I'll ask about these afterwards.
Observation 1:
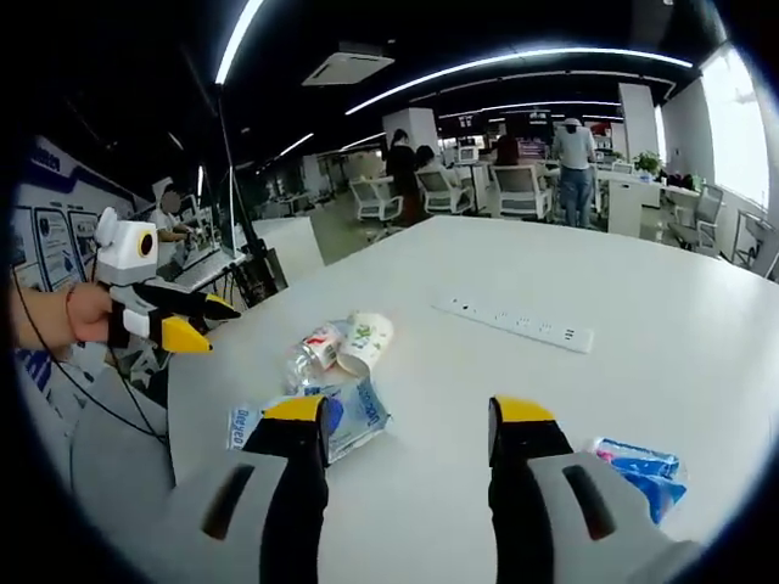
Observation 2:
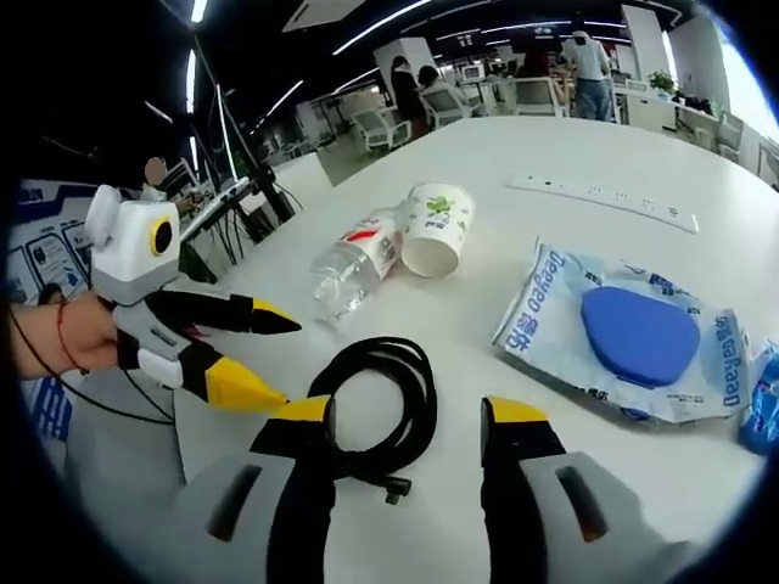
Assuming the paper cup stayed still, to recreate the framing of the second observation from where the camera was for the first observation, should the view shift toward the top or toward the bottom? toward the bottom
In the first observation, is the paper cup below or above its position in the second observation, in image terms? below
